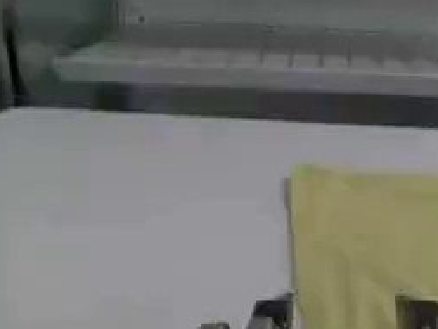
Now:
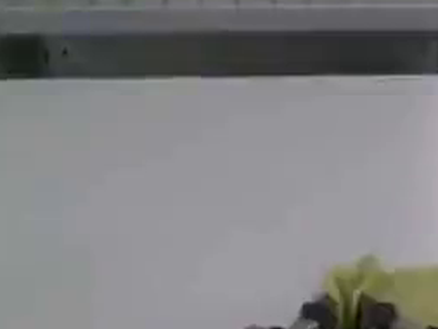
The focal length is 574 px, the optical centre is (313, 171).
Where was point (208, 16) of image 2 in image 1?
[264, 76]
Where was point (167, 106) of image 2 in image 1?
[204, 136]
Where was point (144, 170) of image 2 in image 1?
[177, 175]
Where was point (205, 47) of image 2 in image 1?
[264, 104]
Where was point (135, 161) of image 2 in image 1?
[172, 169]
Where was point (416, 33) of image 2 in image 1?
out of view
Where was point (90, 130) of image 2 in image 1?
[145, 148]
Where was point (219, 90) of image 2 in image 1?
[245, 128]
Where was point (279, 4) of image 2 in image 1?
[326, 69]
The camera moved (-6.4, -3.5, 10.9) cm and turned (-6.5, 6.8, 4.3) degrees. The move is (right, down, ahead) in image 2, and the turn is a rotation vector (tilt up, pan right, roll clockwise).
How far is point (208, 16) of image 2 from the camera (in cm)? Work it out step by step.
In image 1: (264, 76)
Lens distortion: small
With the camera's turn undone = (264, 76) rotated by (6.5, -6.8, -4.3) degrees = (182, 12)
Shift in x = 182 - 208 = -26 px
Pixels from centre = 182 - 313 = -131 px
Depth = (focal length * move right - pixels from centre * move ahead) / shift = (574 * (-6.4) - (-131) * 10.9) / (-26) = (-3673.6 - (-1427.9)) / (-26) = -2245.7 / (-26) = 86.4 cm
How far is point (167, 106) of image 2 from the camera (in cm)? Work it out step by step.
In image 1: (204, 136)
Lens distortion: small
With the camera's turn undone = (204, 136) rotated by (6.5, -6.8, -4.3) degrees = (125, 79)
Shift in x = 125 - 167 = -42 px
Pixels from centre = 125 - 313 = -188 px
Depth = (focal length * move right - pixels from centre * move ahead) / shift = (574 * (-6.4) - (-188) * 10.9) / (-42) = (-3673.6 - (-2049.2)) / (-42) = -1624.4 / (-42) = 38.7 cm
